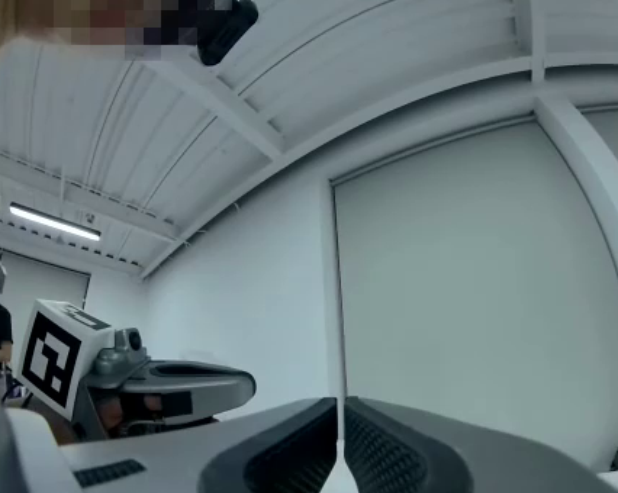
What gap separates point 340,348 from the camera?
3.596ft

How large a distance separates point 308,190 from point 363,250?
0.578 metres

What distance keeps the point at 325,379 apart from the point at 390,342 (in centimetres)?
37.9

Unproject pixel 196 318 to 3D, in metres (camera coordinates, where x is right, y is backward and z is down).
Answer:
(-1.093, -1.938, 0.647)

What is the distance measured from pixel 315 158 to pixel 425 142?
0.765 metres

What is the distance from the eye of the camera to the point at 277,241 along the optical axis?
153.1cm

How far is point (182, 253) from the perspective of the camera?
8.843ft

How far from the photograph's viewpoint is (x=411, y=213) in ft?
3.843

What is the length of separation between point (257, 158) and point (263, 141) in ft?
1.078

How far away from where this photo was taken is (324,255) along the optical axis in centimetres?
126.2

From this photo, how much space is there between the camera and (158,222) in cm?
242.8

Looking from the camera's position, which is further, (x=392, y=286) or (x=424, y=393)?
(x=392, y=286)

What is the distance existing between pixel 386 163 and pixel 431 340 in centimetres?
113.0

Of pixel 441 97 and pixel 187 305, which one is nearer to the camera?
pixel 441 97

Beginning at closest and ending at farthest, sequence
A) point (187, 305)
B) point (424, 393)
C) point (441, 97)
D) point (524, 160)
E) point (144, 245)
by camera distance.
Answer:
point (424, 393) < point (524, 160) < point (441, 97) < point (187, 305) < point (144, 245)

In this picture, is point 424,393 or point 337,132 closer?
point 424,393

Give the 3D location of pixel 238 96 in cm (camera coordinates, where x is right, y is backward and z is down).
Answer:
(-47.4, -135.5, -99.9)

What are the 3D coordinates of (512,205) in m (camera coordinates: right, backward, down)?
(1.002, -0.846, -0.260)

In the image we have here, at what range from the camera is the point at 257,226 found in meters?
1.757

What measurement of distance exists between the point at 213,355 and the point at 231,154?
162.3cm

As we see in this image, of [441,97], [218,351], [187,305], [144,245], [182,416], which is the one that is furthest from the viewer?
[144,245]

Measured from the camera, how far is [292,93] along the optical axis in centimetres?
134.1

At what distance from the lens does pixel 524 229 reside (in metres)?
0.775
